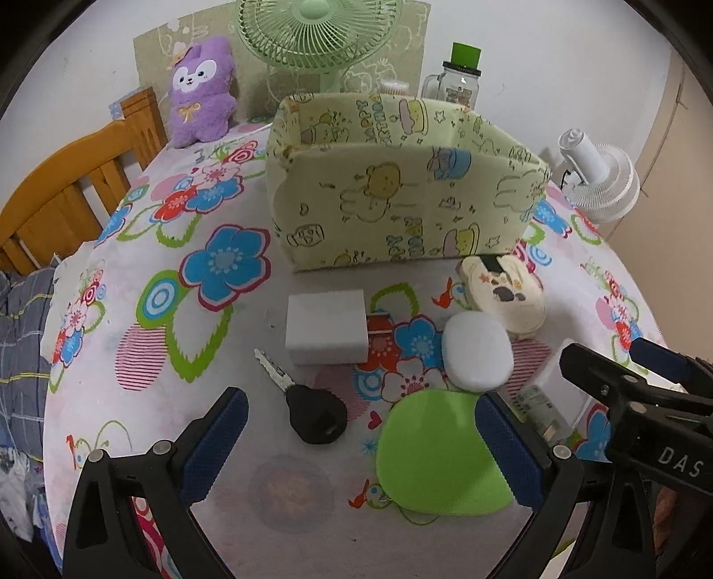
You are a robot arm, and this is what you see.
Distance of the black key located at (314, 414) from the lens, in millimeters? It's 139 mm away.
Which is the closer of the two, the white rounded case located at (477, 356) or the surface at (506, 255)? The white rounded case located at (477, 356) is nearer.
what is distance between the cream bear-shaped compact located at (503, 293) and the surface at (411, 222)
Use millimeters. It's about 91 mm.
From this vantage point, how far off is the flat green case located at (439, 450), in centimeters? I'd estimate 13.1 cm.
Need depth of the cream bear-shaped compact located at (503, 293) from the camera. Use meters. It's about 0.190 m away.
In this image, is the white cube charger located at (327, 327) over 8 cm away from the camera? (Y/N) Y
